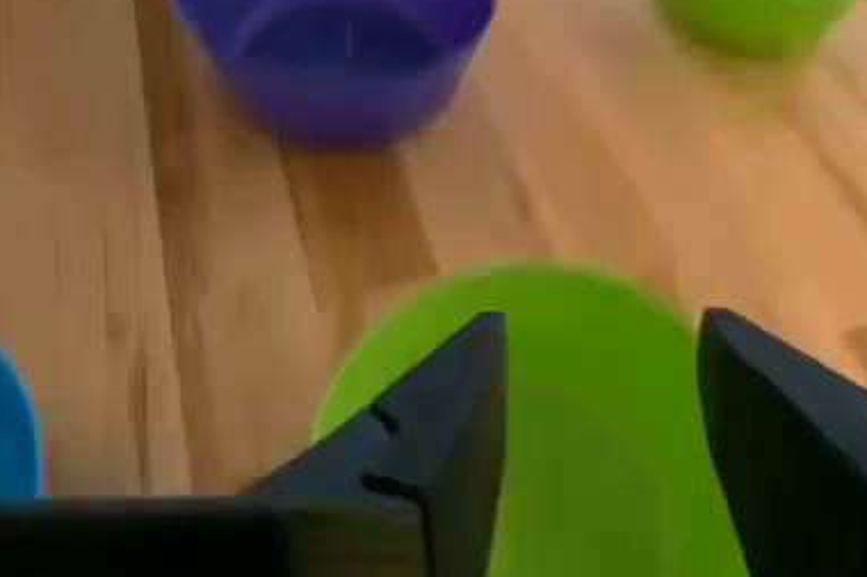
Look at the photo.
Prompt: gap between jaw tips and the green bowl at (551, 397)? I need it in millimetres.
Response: around 133 mm

